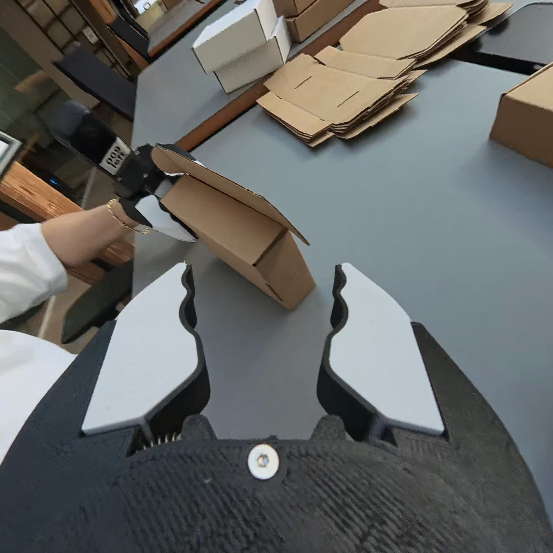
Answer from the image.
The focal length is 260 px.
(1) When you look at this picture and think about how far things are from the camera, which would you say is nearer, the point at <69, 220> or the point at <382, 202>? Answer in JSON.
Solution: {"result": "point at <382, 202>"}
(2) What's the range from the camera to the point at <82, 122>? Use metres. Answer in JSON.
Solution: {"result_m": 0.249}
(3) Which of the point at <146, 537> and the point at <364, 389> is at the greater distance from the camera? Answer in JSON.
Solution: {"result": "point at <364, 389>"}
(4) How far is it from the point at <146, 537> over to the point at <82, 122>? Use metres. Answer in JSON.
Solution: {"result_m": 0.332}
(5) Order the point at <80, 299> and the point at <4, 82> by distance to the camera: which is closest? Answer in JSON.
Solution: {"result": "point at <80, 299>"}
